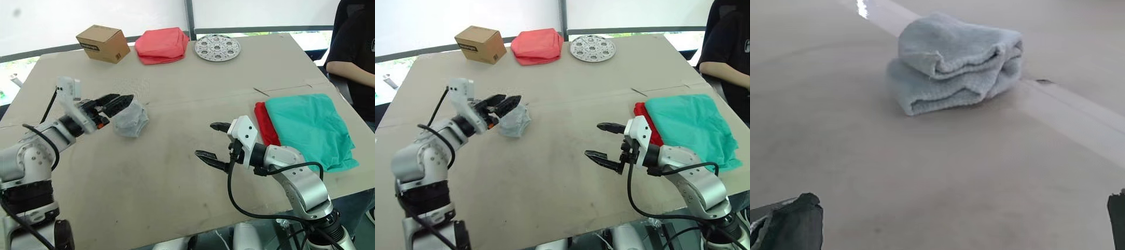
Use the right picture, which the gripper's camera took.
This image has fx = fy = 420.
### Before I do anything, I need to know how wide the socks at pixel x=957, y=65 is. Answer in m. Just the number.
0.115

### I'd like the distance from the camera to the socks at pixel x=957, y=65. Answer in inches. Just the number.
12.4

